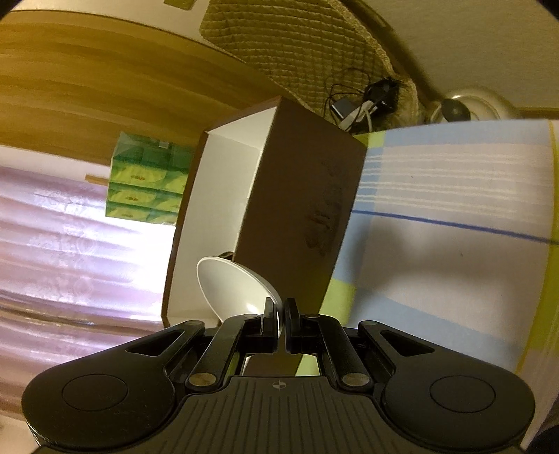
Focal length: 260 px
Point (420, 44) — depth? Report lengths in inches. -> 19.6 inches
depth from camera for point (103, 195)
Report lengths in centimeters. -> 124.0 centimeters
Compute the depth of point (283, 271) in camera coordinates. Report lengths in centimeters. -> 25.3 centimeters
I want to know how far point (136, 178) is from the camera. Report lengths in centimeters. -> 52.2 centimeters
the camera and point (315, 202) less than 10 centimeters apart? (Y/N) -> N
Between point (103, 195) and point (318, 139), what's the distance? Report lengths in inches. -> 57.4 inches
